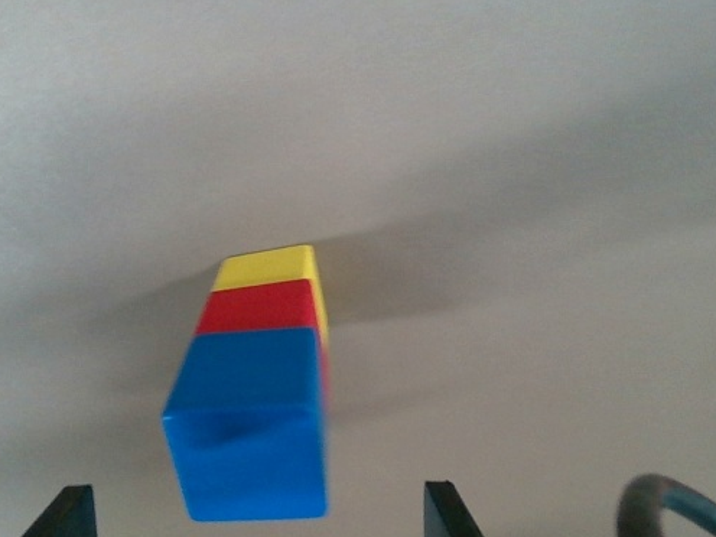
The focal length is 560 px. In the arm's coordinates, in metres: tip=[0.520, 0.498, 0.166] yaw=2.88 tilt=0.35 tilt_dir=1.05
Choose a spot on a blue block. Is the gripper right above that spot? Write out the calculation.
Blue block: pixel (243, 409)
Spot straight below the gripper: (266, 455)
Offset right in the image ≈ -0.006 m
Offset up in the image ≈ 0.016 m
Image right, in the arm's axes = (cos(yaw), sin(yaw)) = (cos(2.88), sin(2.88)) = (-0.966, 0.259)
Image up, in the arm's axes = (-sin(yaw), cos(yaw)) = (-0.259, -0.966)
Move = offset right * image right + offset up * image up = -0.006 * (-0.966, 0.259) + 0.016 * (-0.259, -0.966) = (0.002, -0.017) m
New position = tip + move = (0.520, 0.498) + (0.002, -0.017) = (0.522, 0.481) m
Length of the move = sqrt(0.002^2 + (-0.017)^2) = 0.017 m
Lined up (within 0.02 m)? 0.017 < 0.02, so yes
